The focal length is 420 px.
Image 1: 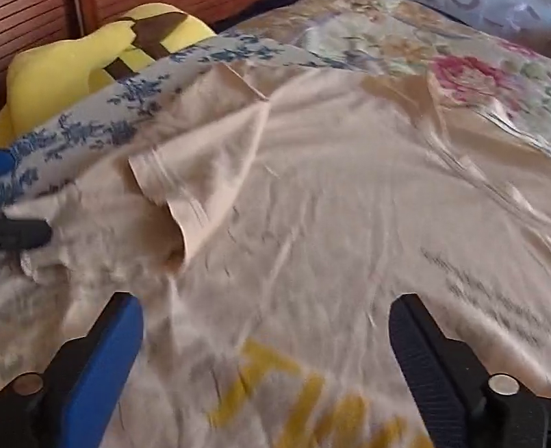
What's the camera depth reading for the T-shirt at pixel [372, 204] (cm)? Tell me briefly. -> Maybe 26.2 cm.
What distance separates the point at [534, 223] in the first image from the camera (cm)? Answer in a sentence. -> The point at [534, 223] in the first image sits about 25.0 cm away.
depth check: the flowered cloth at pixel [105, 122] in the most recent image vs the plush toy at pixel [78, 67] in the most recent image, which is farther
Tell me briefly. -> the plush toy
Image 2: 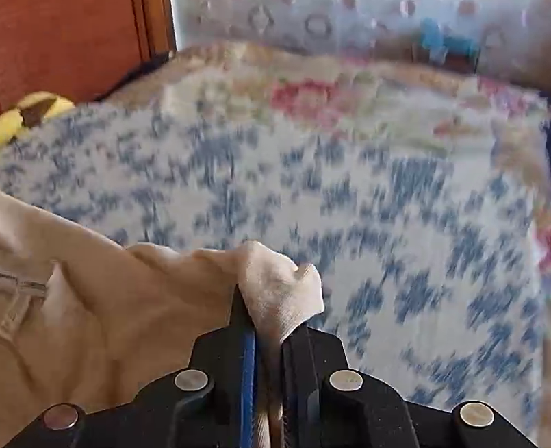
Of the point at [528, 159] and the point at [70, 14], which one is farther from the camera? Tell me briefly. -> the point at [70, 14]
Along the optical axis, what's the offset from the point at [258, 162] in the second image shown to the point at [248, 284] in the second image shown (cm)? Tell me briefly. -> Estimated -33.0 cm.
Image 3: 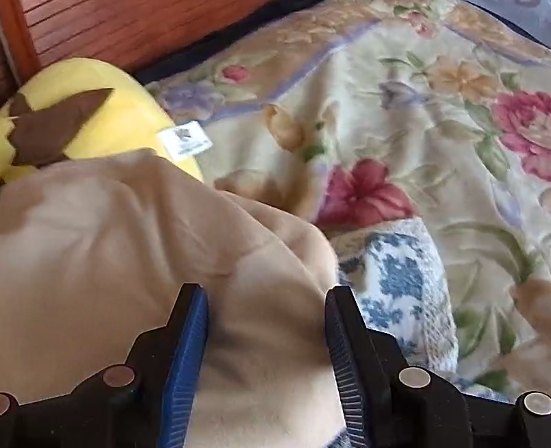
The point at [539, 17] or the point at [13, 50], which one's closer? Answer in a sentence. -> Pretty sure it's the point at [13, 50].
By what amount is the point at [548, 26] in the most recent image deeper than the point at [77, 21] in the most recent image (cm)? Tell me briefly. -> Estimated 56.4 cm.
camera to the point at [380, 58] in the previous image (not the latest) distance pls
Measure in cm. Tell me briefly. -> 200.5 cm, roughly.
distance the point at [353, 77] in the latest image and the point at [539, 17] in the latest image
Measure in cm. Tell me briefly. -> ~106.5 cm
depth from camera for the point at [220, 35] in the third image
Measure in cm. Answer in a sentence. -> The point at [220, 35] in the third image sits about 85.7 cm away.
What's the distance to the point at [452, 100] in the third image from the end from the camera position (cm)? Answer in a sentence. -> It's about 32.9 cm away.
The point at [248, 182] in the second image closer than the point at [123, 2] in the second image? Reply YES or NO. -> YES
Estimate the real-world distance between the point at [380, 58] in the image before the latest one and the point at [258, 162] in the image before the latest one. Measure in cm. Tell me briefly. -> About 182.9 cm.
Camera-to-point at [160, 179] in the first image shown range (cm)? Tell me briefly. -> 26.7 cm from the camera.
